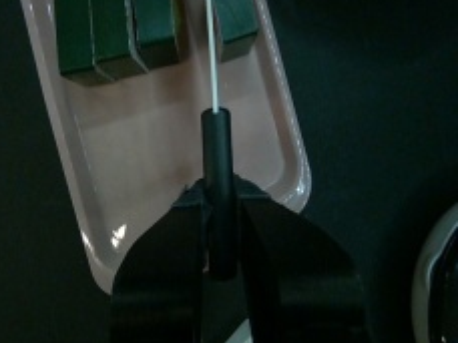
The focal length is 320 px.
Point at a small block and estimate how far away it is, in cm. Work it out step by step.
Position in the image: (155, 11)
Edge pixels: (135, 15), (175, 12)
Size in pixels = sqrt((175 - 135)^2 + (15 - 12)^2) = 40 px
Real size: about 2.2 cm
Depth = focal length * real size / size in pixels = 320 * 2.2 / 40 = 17.6 cm
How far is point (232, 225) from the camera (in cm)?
11.6
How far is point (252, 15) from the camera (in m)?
0.172
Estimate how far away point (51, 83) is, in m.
0.209
